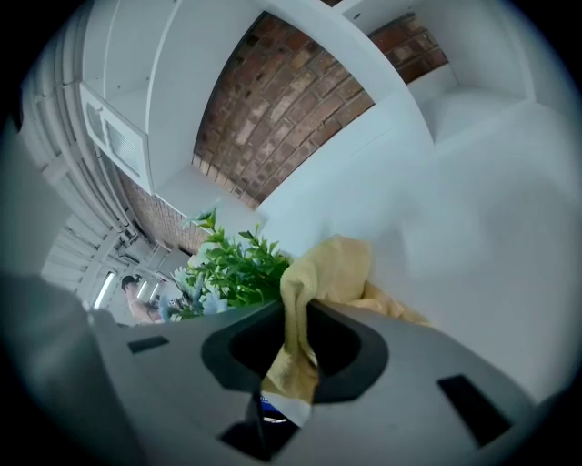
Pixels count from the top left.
how far away is the spot at pixel [295, 148] from the camera in this shot
(in mm) Number only.
Answer: 498
How much more remote from the camera is the spot at pixel [171, 246] than the spot at pixel [266, 138]? (in mm) Number only.
Answer: 1685
how far behind the spot at pixel [405, 235], depth-wise, is the spot at pixel [206, 149]? (in mm) Number only.
Answer: 397
Along the viewing direction, how far away is the spot at pixel [176, 242]? (in mm) Number only.
Answer: 1874
Tell me the distance from the viewpoint to the spot at pixel [272, 152]. (in mm) Number only.
Answer: 529
What's the spatial distance between the spot at pixel [295, 148] and the spot at pixel [176, 242]? (in mm) Number only.
Answer: 2471
Checking: how far is the spot at pixel [266, 138] from the spot at pixel [272, 152]? (in mm) Number only.
Answer: 61
